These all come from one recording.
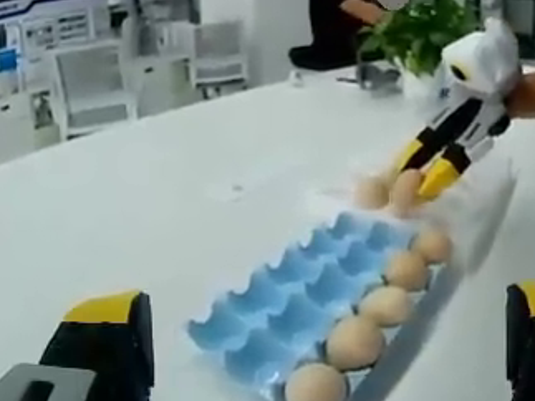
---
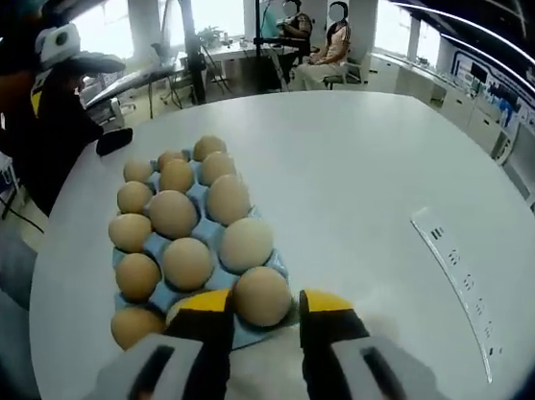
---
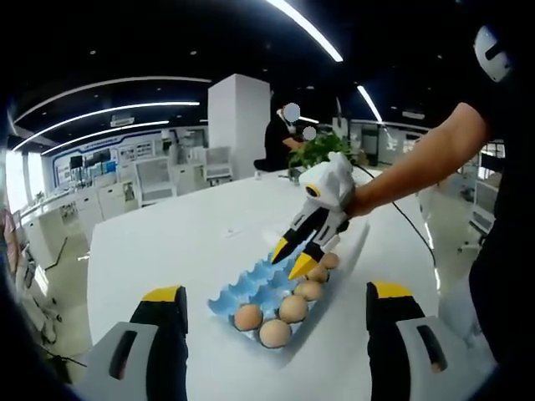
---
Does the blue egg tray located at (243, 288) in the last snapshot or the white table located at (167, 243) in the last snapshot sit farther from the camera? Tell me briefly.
The white table is further.
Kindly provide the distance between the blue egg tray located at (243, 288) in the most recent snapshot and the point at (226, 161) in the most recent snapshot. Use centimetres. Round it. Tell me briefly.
It's about 297 centimetres.
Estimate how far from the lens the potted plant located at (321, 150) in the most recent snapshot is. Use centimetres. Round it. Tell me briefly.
Depth: 92 centimetres.
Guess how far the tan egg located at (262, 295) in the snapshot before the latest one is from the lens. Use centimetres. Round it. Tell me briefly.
Somewhere near 11 centimetres.
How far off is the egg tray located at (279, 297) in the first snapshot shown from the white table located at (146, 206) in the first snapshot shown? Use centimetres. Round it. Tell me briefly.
~30 centimetres
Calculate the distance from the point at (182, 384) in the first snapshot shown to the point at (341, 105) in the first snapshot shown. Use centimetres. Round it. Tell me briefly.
That's roughly 83 centimetres.
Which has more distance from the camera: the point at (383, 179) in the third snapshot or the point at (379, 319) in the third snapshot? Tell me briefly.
The point at (383, 179) in the third snapshot is further away.
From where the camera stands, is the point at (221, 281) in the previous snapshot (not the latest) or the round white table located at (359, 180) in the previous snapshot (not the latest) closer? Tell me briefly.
That's the point at (221, 281) in the previous snapshot (not the latest).
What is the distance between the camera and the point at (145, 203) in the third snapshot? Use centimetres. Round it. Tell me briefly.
The camera is 158 centimetres from the point at (145, 203) in the third snapshot.
